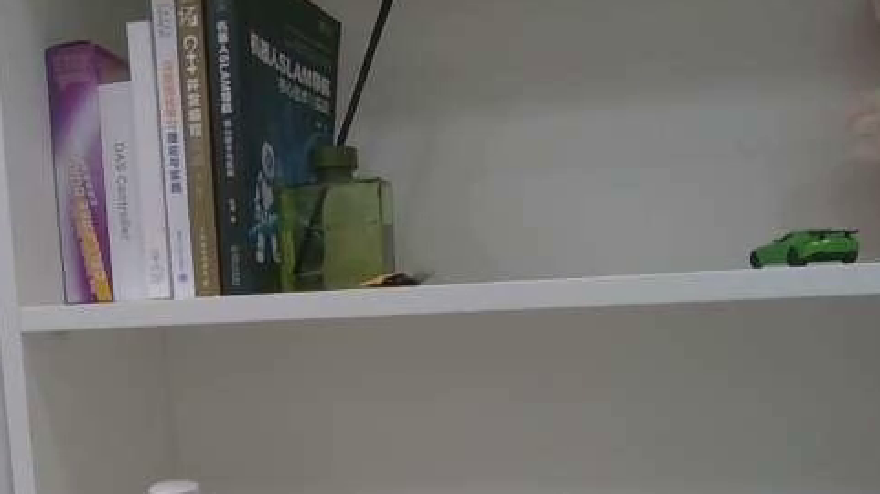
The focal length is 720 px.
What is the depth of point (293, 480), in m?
0.748
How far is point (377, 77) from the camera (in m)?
0.694
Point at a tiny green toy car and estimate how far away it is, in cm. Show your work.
Position in the image: (804, 246)
Edges: (752, 250), (858, 245)
Size in pixels = sqrt((858 - 752)^2 + (250 - 245)^2) = 106 px
True size ≈ 6.7 cm
Depth = focal length * true size / size in pixels = 720 * 6.7 / 106 = 45.5 cm
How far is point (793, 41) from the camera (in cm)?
62.0
